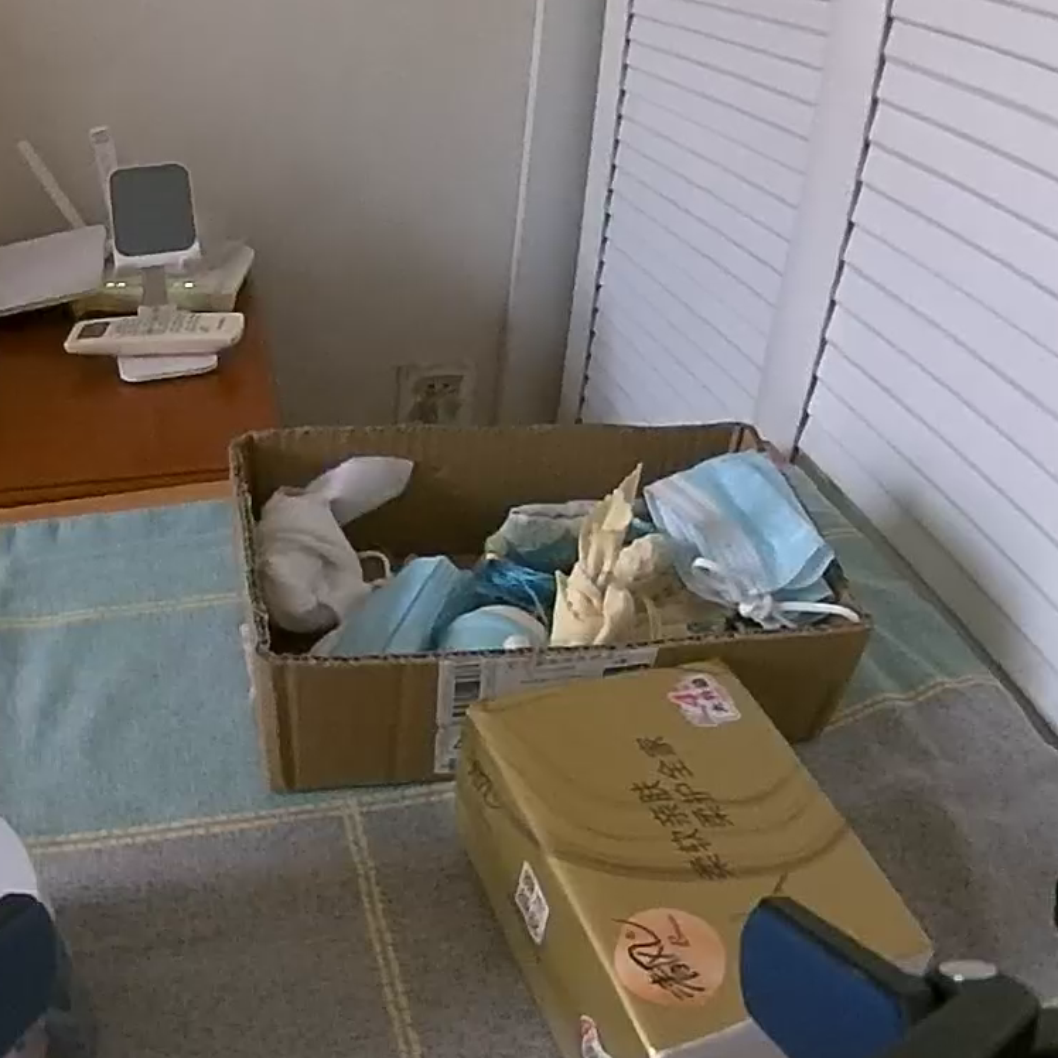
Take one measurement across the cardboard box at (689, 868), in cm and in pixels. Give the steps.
Actual size ≈ 10.5 cm
Opposite edges: (514, 950), (831, 803)
Size in the image = √((831 - 514)² + (950 - 803)²) = 349 px
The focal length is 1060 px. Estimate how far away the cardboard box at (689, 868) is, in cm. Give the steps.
Depth = focal length × actual size / size in the image = 1060 × 10.5 / 349 = 31.9 cm
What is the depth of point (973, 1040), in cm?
7.5
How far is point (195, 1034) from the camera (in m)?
0.30
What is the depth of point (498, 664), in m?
0.34
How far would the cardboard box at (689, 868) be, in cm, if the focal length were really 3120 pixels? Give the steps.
Depth = focal length × actual size / size in the image = 3120 × 10.5 / 349 = 93.9 cm
